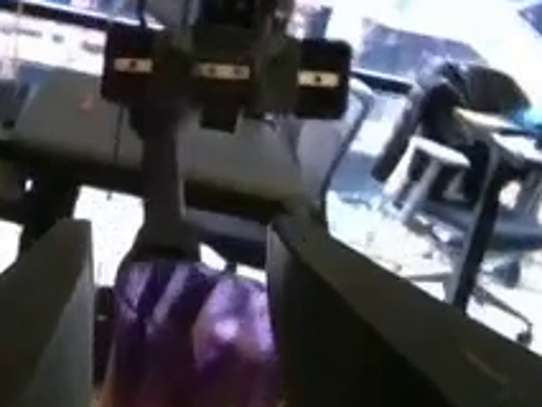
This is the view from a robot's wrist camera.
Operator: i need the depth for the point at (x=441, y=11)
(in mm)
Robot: roughly 3965 millimeters
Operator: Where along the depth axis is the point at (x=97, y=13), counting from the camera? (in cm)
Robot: roughly 389.6 centimeters
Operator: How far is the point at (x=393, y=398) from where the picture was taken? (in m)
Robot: roughly 0.075 meters
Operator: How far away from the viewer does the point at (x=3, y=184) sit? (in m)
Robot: roughly 1.216 meters
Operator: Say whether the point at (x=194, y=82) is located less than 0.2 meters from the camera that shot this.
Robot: no
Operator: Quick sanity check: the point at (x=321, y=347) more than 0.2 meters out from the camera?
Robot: no
